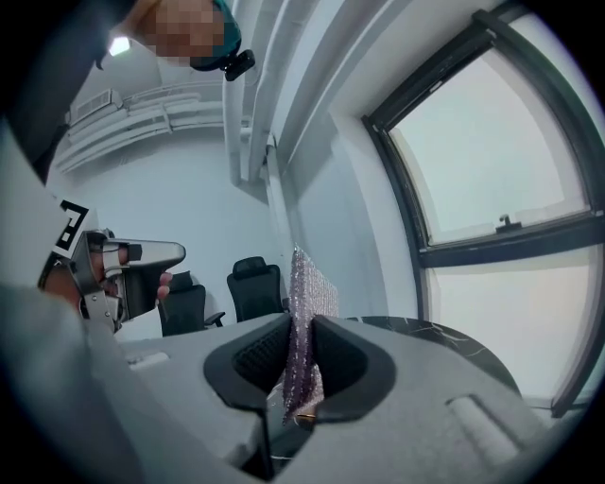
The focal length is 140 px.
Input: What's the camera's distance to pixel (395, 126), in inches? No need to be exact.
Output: Pixel (395, 126) sits about 23 in away.
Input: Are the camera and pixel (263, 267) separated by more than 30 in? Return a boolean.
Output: true
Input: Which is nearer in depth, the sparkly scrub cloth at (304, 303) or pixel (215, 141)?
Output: The sparkly scrub cloth at (304, 303) is in front.
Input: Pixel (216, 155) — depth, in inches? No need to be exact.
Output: It's roughly 57 in from the lens.
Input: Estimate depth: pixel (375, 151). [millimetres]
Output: Somewhere near 678 mm.
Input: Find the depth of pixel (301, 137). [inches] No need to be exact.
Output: The depth is 39 in.
